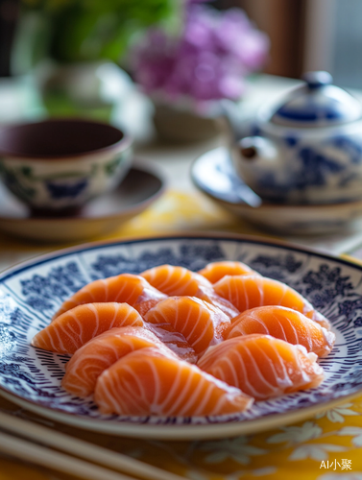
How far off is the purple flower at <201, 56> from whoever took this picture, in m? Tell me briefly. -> Approximately 0.914 meters.
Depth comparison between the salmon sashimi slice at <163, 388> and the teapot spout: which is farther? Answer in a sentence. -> My answer is the teapot spout.
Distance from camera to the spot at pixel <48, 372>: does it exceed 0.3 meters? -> yes
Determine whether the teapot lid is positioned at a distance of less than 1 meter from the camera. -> yes
